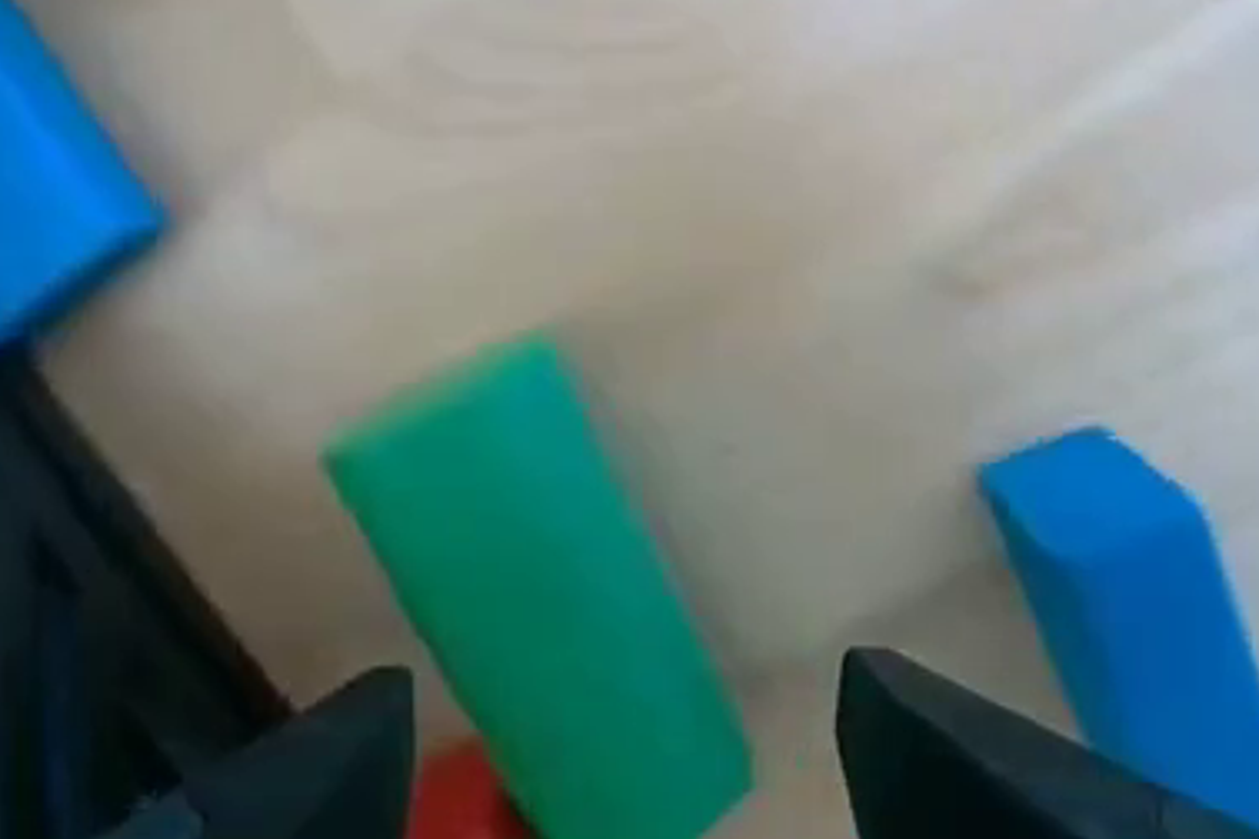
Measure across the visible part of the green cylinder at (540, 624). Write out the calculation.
Real size: about 3.0 cm
Edges: (447, 672), (661, 564)
Size in the image = sqrt((661 - 447)^2 + (672 - 564)^2) = 240 px
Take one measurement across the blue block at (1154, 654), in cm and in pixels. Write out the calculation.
Real size: about 2.0 cm
Edges: (1067, 690), (1240, 620)
Size in the image = sqrt((1240 - 1067)^2 + (690 - 620)^2) = 187 px
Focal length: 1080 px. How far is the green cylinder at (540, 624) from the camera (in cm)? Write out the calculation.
Depth = focal length * real size / size in the image = 1080 * 3.0 / 240 = 13.5 cm
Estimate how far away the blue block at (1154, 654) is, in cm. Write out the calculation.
Depth = focal length * real size / size in the image = 1080 * 2.0 / 187 = 11.6 cm
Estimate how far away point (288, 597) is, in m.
0.17
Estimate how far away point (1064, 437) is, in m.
0.14
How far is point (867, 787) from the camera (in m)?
0.10
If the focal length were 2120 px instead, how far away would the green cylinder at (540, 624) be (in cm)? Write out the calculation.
Depth = focal length * real size / size in the image = 2120 * 3.0 / 240 = 26.5 cm
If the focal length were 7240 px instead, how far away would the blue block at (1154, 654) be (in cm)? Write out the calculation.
Depth = focal length * real size / size in the image = 7240 * 2.0 / 187 = 77.4 cm
